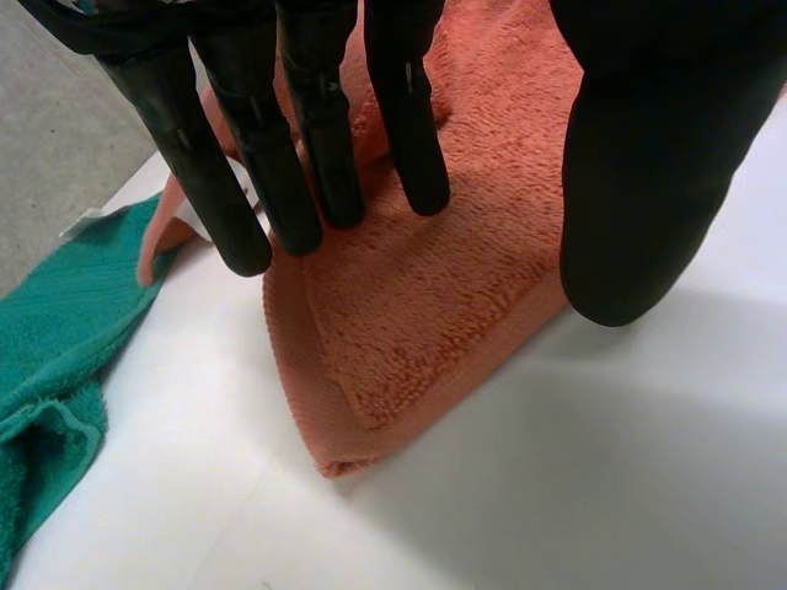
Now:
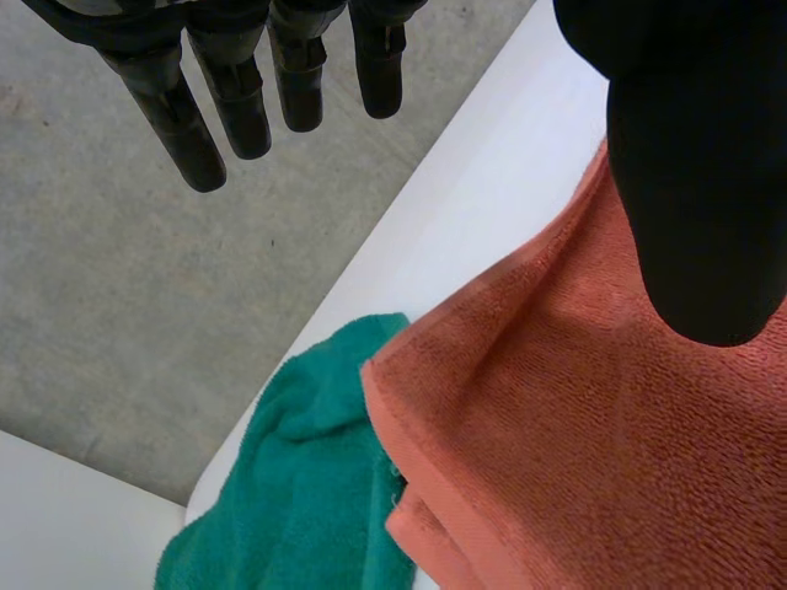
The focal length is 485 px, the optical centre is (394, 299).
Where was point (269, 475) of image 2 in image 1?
out of view
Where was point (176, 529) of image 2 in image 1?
out of view
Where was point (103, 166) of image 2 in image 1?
out of view
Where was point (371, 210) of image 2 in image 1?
[101, 185]
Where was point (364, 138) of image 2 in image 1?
[92, 99]
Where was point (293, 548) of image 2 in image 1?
out of view
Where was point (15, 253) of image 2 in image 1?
out of view
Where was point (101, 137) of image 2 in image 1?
out of view
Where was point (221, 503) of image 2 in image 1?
out of view
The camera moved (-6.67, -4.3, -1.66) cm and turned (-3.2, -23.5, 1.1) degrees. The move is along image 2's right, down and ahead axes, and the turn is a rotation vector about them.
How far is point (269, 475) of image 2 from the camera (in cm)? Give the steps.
In image 1: out of view, so can't triangulate
Depth by eye ≈ 35.4 cm
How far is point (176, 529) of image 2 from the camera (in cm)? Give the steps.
In image 1: out of view, so can't triangulate
Depth by eye ≈ 58.5 cm
